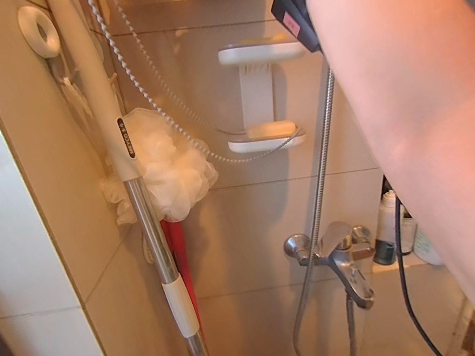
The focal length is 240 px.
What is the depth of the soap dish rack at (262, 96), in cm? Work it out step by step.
Edges: (261, 41), (261, 151)
Actual size ≈ 18.0 cm
Size in pixels = 151 - 41 = 110 px
Depth = focal length · actual size / size in pixels = 240 · 18.0 / 110 = 39.3 cm
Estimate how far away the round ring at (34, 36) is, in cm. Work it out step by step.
Edges: (23, 6), (54, 57)
Actual size ≈ 5.8 cm
Size in pixels = √((54 - 23)² + (57 - 6)²) = 60 px
Depth = focal length · actual size / size in pixels = 240 · 5.8 / 60 = 23.2 cm
